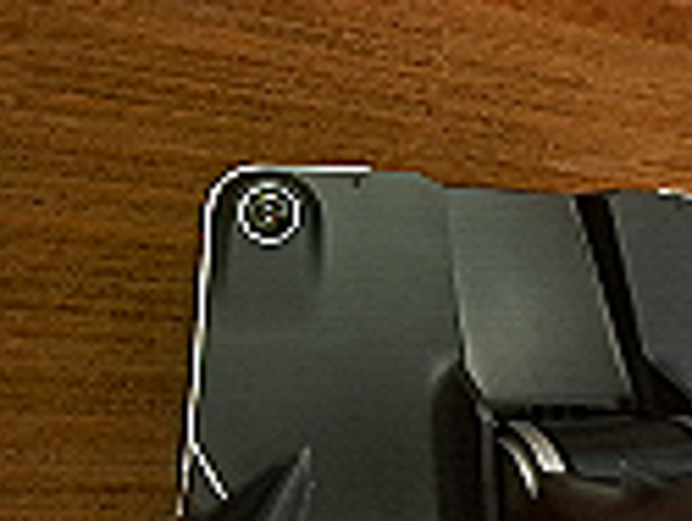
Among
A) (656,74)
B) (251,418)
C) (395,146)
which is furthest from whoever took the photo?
(656,74)

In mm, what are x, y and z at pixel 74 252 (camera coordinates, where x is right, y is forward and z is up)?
(-356, 690, 11)

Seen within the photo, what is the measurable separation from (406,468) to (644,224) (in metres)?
0.362

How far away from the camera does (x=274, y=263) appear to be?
44.2cm

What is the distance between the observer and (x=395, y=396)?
422 millimetres

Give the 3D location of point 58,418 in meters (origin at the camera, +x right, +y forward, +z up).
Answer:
(-0.357, 0.653, -0.197)

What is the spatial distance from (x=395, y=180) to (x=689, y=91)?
769mm

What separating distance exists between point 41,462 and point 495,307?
57.8 cm

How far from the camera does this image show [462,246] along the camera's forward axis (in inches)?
19.41

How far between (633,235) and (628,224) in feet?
0.043

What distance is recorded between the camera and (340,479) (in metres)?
0.398

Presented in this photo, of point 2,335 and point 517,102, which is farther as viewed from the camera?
point 517,102

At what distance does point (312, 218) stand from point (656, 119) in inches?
29.63

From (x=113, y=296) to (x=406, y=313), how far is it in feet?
1.418

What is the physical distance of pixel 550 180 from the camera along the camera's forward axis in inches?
32.58

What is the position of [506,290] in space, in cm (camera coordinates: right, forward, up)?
(16.0, 49.1, -3.0)

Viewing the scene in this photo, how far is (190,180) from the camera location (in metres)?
0.724

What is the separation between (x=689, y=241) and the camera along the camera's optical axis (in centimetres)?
52.2

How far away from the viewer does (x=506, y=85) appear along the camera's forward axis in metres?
0.839

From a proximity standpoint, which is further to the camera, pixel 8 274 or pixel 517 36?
pixel 517 36

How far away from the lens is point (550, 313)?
0.494 meters

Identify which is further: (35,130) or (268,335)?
(35,130)

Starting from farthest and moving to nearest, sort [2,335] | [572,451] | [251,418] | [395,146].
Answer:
[395,146] → [2,335] → [251,418] → [572,451]
